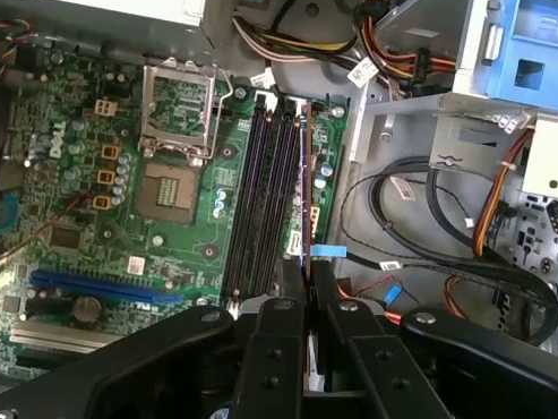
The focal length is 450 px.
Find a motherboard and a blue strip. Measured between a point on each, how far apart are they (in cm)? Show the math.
Motherboard: at (129, 217), depth ~ 32.4 cm
Blue strip: at (41, 278), depth ~ 31.4 cm
Gap across the image ~ 7.2 cm
Depth gap = 32.4 - 31.4 = 1.0 cm
Straight-line distance = sqrt(gap across the image**2 + depth gap**2) = sqrt(7.2**2 + 1.0**2) = 7.3 cm
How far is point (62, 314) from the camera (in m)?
0.323
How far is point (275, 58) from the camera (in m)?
0.321
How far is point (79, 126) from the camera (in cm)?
31.0
